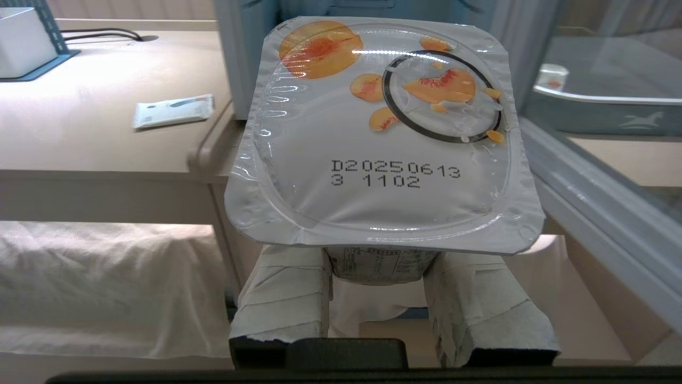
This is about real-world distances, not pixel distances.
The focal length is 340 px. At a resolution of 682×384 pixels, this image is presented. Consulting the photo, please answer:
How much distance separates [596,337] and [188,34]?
127.2 cm

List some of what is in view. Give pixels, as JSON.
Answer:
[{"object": "cup", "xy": [381, 138]}]

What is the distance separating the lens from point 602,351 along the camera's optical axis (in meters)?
0.78

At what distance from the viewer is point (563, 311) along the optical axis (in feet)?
2.79

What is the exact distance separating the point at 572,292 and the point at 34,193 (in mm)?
1125

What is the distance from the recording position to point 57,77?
706 mm

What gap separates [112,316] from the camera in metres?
0.78

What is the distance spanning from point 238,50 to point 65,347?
78.8cm

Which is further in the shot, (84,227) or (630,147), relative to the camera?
(84,227)

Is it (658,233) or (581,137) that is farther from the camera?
(581,137)

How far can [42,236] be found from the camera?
0.78m

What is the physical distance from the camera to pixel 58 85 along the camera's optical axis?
670 mm

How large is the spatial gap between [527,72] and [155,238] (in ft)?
2.42

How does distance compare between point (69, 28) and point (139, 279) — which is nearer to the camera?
point (139, 279)

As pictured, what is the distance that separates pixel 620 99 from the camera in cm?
50.5

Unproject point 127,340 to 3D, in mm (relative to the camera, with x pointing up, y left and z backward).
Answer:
(-330, 483, -779)

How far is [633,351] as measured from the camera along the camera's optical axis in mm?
756

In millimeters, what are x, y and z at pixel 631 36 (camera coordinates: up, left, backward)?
(342, -630, -752)
